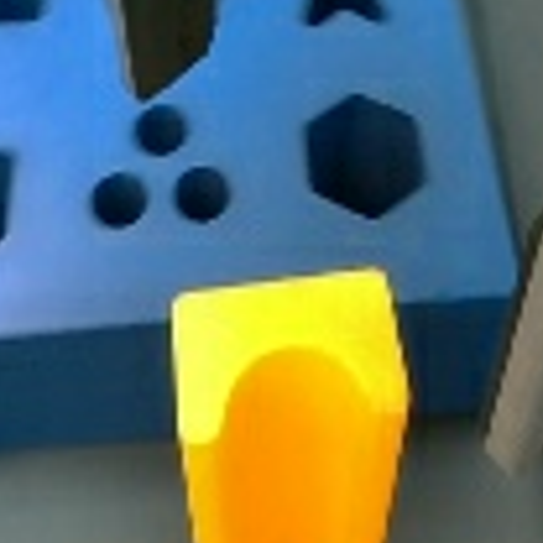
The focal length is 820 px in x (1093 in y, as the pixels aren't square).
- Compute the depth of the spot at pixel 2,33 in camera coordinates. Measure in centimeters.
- 30 cm.
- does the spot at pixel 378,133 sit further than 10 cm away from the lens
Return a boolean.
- True
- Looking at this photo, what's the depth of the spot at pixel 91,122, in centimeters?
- 28 cm.
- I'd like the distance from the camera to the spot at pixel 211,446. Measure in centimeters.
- 16 cm.
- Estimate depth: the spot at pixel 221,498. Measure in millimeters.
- 178 mm.
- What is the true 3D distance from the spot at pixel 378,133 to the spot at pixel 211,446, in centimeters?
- 15 cm.
